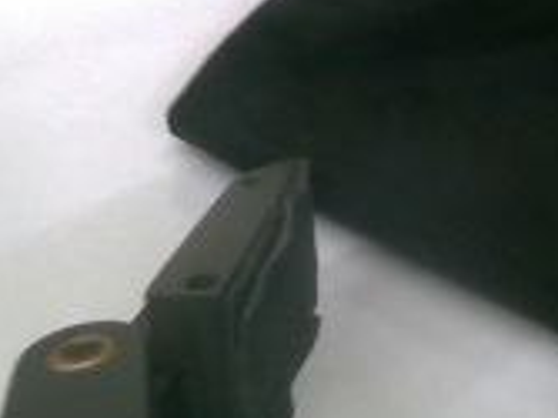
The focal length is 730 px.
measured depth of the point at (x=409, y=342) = 4.7 inches.
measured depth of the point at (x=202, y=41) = 5.7 inches.
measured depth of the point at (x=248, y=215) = 3.4 inches.
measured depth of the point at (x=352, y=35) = 5.2 inches.
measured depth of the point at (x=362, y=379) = 4.7 inches.
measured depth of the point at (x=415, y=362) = 4.7 inches.
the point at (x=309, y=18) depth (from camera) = 5.2 inches.
